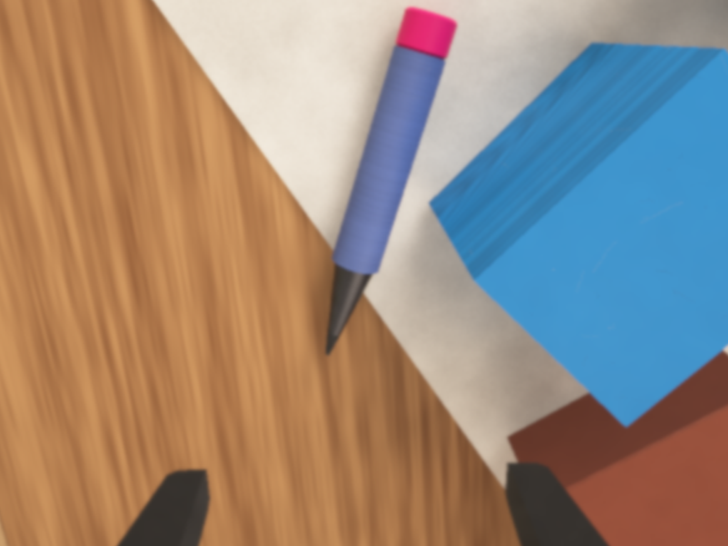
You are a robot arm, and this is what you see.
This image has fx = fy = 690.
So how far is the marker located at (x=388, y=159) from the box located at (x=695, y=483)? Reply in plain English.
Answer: Straight-line distance, the marker located at (x=388, y=159) to the box located at (x=695, y=483): 0.151 meters.
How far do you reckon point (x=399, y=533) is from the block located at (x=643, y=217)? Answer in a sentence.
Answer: The block located at (x=643, y=217) lies at a distance from point (x=399, y=533) of about 0.185 meters.
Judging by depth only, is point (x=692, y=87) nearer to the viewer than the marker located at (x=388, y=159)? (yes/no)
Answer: yes
